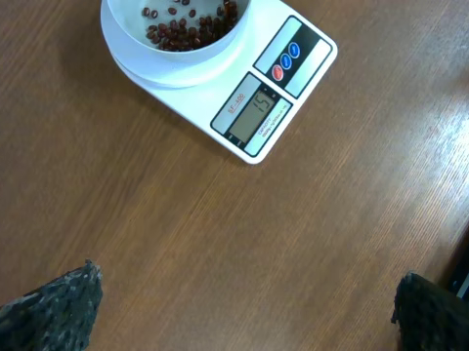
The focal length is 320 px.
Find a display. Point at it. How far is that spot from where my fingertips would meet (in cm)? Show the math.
Where the fingertips would meet: at (250, 288), depth ≈ 9.5 cm
Display: at (260, 105), depth ≈ 31.5 cm
Ahead = object depth − fingertip depth = 31.5 − 9.5 = 22.0 cm
Right of the fingertips ≈ 0.7 cm
Down from the fingertips ≈ -10.3 cm
Distance = √(ahead² + right² + down²) = √(22.0² + 0.7² + (-10.3)²) = 24.3 cm
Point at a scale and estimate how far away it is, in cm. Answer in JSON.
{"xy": [245, 94], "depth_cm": 31.3}
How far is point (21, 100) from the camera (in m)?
0.332
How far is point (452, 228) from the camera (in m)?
0.325
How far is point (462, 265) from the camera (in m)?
0.314
